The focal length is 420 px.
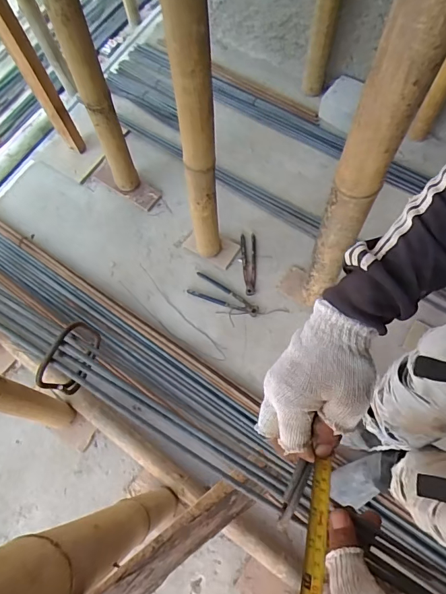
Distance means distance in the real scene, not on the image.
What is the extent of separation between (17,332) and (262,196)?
946 millimetres

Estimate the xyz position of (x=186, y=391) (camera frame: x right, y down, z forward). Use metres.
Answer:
(-0.113, 0.292, 1.298)

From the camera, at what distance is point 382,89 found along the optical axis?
1.929 feet

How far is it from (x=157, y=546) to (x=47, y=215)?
4.492 feet

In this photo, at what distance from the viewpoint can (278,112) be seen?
1.529 m

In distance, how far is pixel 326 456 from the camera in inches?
14.28

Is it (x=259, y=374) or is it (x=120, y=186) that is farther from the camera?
(x=120, y=186)

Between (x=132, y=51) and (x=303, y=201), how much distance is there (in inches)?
33.59

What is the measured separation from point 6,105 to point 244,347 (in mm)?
1757

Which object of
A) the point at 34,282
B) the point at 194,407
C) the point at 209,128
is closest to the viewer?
the point at 209,128

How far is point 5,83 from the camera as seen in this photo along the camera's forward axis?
6.670 feet

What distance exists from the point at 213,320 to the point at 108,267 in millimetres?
431

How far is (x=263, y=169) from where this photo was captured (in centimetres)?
153.4

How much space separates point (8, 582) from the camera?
0.290m

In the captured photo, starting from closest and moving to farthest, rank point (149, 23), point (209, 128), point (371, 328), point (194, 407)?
point (371, 328) → point (209, 128) → point (194, 407) → point (149, 23)

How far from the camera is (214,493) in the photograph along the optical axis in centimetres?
41.3

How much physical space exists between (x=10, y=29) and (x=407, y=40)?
1136 mm

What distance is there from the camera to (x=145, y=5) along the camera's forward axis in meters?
1.804

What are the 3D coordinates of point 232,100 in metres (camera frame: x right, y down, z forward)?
(0.033, -0.722, 1.547)

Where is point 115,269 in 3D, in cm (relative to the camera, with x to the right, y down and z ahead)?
(-36.7, -9.3, 143.9)

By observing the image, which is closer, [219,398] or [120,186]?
[219,398]

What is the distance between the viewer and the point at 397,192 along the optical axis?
143.3 centimetres

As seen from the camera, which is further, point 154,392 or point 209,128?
point 154,392
